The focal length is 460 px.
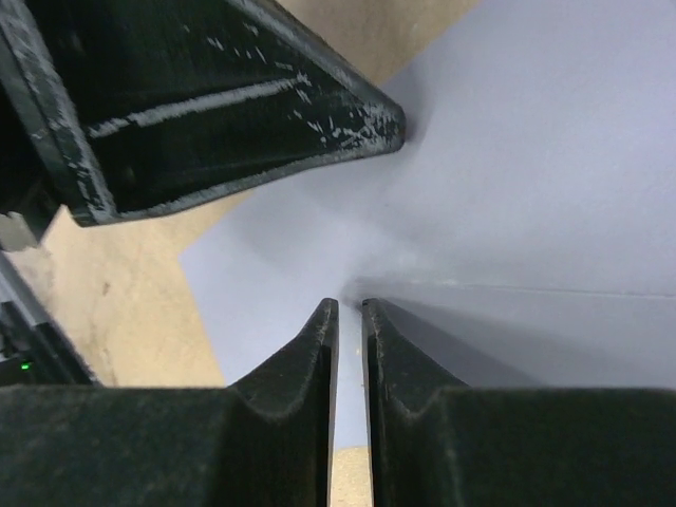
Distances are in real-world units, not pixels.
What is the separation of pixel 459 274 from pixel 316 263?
60 mm

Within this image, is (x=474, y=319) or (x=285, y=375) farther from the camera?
(x=474, y=319)

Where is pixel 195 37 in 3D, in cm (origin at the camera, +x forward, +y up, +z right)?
(10.3, 4.8, -3.1)

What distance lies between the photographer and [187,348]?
0.852ft

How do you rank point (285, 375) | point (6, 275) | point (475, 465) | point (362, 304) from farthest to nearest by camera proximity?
point (6, 275)
point (362, 304)
point (285, 375)
point (475, 465)

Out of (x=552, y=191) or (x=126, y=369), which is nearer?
(x=552, y=191)

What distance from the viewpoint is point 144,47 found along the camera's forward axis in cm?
10.2

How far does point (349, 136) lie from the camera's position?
0.125 m

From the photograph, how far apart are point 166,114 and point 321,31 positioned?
2.79 inches

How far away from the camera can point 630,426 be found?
0.032m

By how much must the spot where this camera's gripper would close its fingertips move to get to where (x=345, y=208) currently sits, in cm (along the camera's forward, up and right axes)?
(1.4, 4.4, -0.1)

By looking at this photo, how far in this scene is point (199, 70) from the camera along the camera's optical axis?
0.351 feet

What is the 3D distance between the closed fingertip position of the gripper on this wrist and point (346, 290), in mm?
25

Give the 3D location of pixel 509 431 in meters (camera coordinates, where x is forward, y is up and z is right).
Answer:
(0.032, -0.013, 0.012)

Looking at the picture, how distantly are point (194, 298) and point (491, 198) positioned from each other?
170 mm

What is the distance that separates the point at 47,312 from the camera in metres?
0.433

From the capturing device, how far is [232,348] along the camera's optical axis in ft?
0.743

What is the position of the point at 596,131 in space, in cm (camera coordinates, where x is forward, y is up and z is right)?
(10.6, 2.9, 6.1)

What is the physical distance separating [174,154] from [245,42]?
33mm

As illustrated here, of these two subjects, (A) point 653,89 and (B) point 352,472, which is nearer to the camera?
(A) point 653,89

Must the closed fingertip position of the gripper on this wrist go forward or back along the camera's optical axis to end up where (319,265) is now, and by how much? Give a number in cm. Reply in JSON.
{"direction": "forward", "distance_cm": 2.8}

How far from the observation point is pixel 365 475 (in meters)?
0.180

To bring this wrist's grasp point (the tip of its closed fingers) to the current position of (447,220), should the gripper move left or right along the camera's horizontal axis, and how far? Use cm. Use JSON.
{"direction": "right", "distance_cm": 2.9}

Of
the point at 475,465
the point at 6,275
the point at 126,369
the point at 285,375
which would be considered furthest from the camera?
the point at 6,275

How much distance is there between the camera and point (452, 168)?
0.432 feet

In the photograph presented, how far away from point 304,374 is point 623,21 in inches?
4.03

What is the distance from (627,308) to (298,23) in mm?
107
